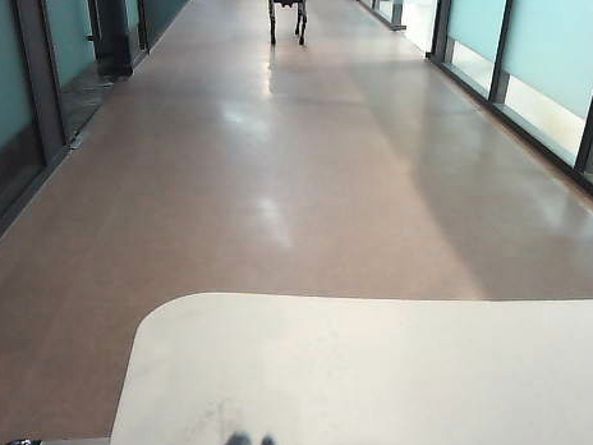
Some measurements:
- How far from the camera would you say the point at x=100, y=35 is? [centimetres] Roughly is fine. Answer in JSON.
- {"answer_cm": 314}
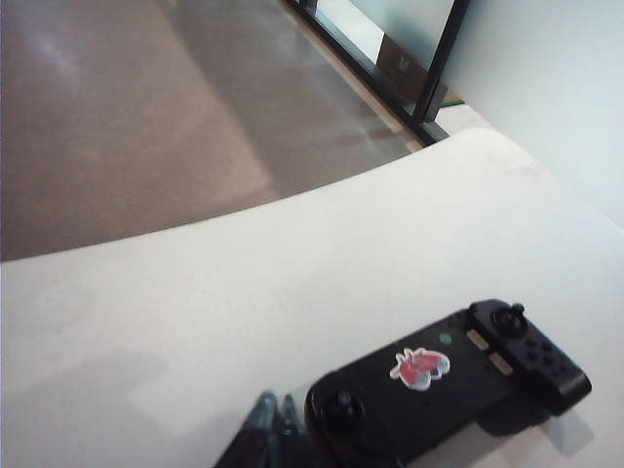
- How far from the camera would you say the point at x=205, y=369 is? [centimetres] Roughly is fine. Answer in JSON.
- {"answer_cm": 35}
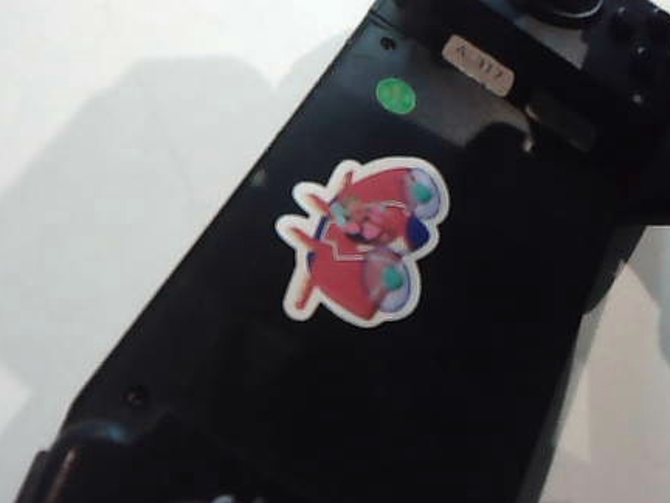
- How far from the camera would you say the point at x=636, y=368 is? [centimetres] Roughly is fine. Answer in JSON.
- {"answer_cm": 20}
